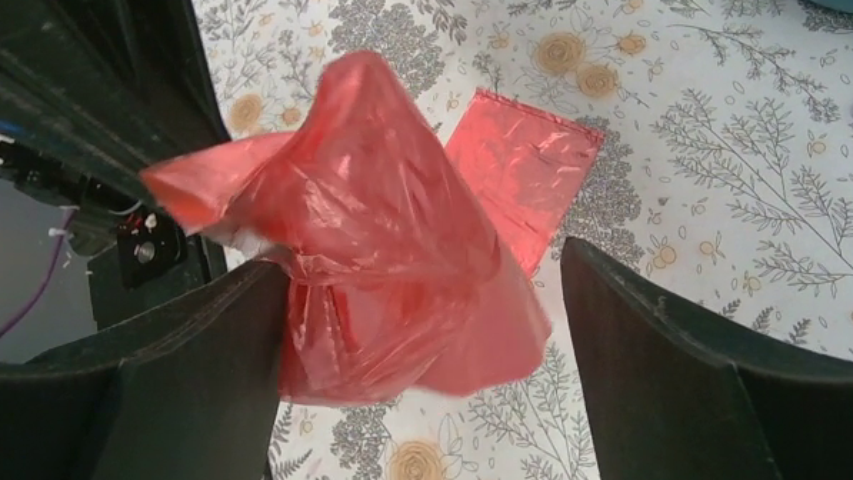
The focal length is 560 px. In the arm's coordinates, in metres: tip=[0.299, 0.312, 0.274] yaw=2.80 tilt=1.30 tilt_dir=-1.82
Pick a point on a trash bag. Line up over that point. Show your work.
Trash bag: at (406, 280)
Where the gripper would land: (432, 251)
Gap right in the picture ≈ 0.000 m
Gap up in the picture ≈ -0.012 m
Picture right, in the arm's axes = (cos(yaw), sin(yaw)) = (cos(2.80), sin(2.80)) = (-0.942, 0.335)
Picture up, in the arm's axes = (-sin(yaw), cos(yaw)) = (-0.335, -0.942)
Move = gap right × picture right + gap up × picture up = 0.000 × (-0.942, 0.335) + (-0.012) × (-0.335, -0.942) = (0.004, 0.011) m
New position = tip + move = (0.299, 0.312) + (0.004, 0.011) = (0.303, 0.323) m
Distance to move = √(0.004² + 0.011²) = 0.012 m
Lined up before moving (within 0.02 m)? 0.012 < 0.02, so yes
